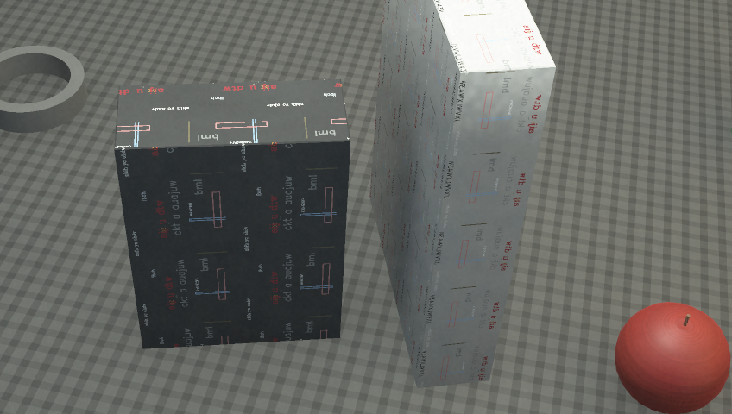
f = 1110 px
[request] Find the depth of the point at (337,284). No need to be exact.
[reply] 806 millimeters
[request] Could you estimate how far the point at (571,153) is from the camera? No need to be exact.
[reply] 1020 millimeters
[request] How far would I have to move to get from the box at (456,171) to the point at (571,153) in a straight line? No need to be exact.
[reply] 378 millimeters
